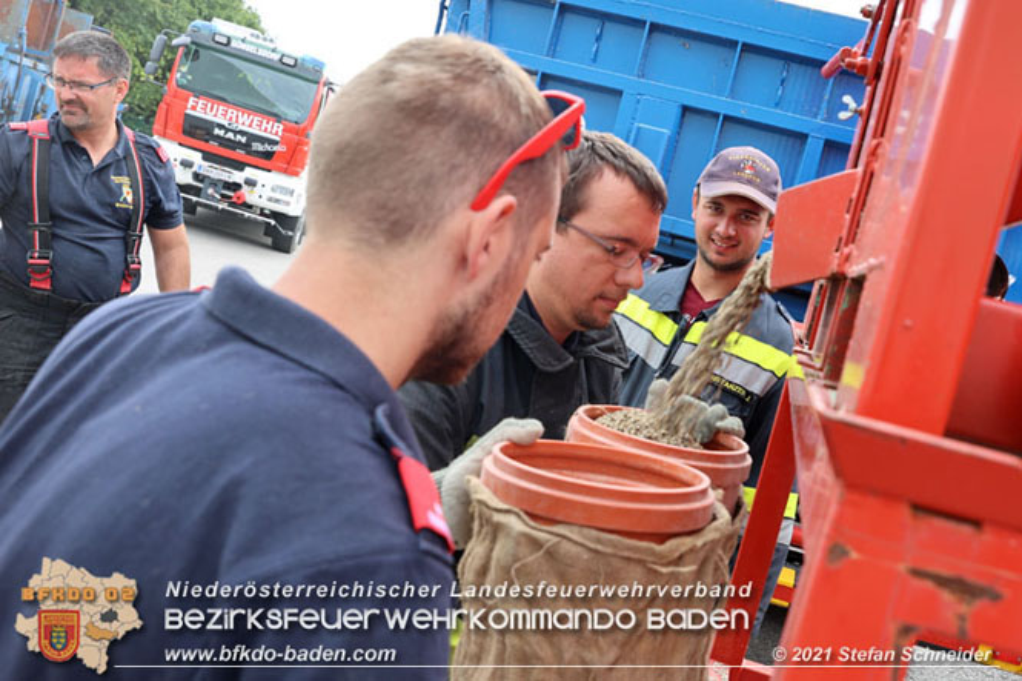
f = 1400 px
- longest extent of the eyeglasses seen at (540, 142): 0.5 feet
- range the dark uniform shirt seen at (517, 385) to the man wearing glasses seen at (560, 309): 0.5 feet
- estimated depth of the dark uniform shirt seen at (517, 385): 6.8 feet
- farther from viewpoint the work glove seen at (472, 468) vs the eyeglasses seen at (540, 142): the work glove
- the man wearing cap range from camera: 9.3 feet
